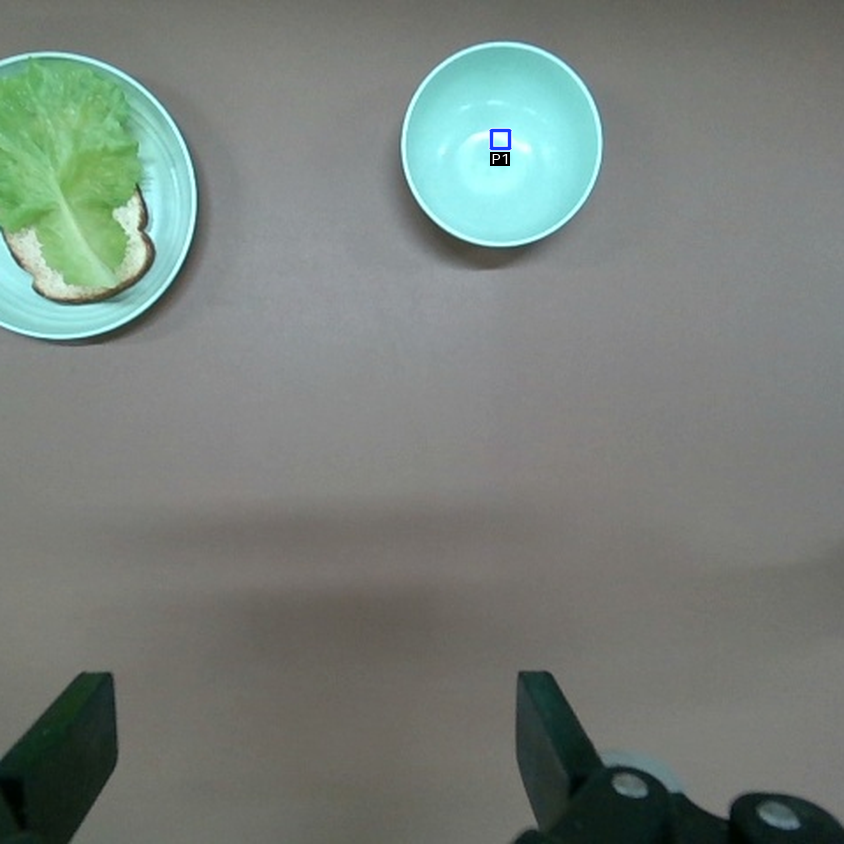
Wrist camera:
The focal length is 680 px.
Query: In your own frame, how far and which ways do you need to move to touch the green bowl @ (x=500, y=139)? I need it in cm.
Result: right: 11.2 centimeters / up: 24.4 centimeters / forward: 35.5 centimeters
